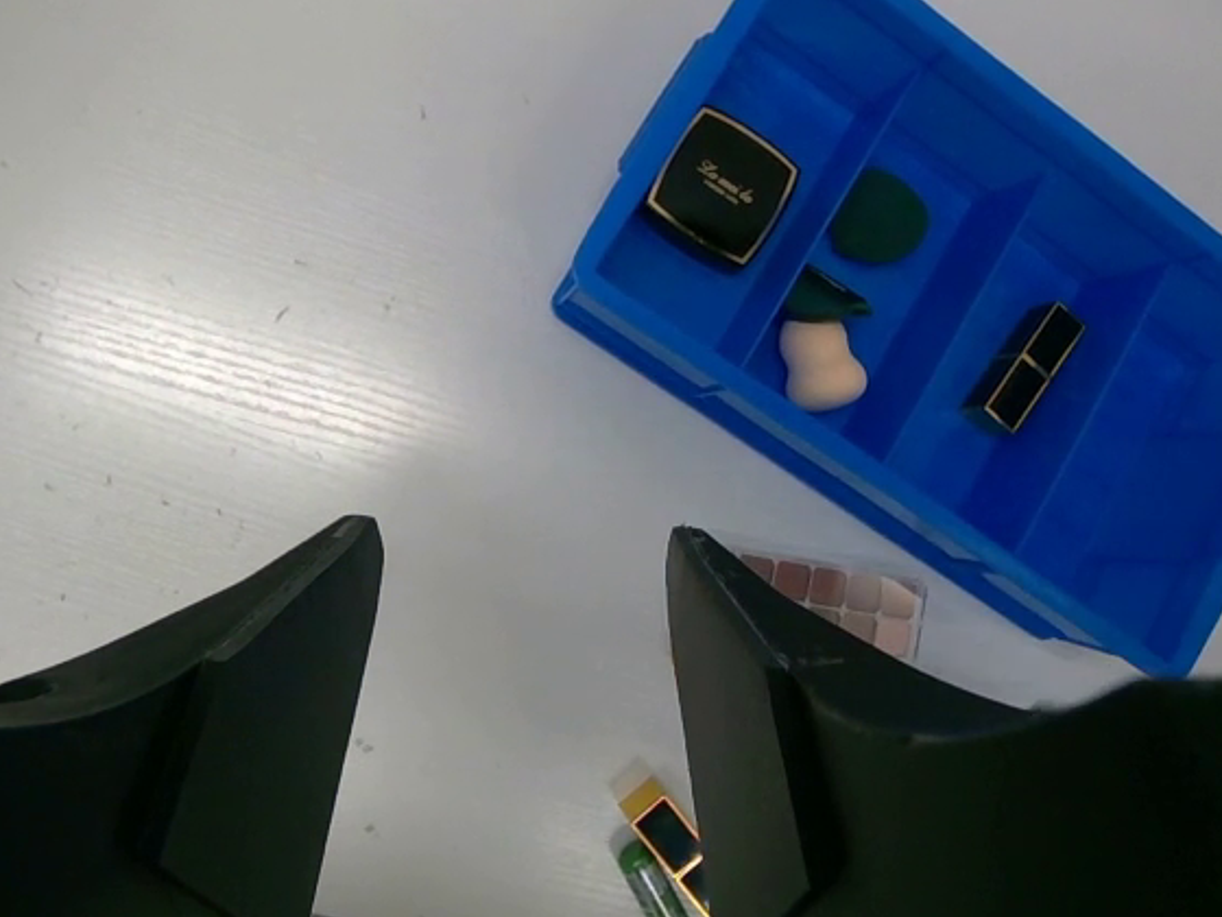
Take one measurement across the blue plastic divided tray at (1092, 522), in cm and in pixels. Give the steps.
Real size ≈ 20.6 cm
Opposite edges: (842, 506), (1090, 136)
Size in pixels = √((1090 - 842)² + (506 - 136)²) = 445 px
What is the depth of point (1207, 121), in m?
0.501
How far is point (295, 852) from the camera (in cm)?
10.7
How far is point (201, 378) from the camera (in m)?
0.403
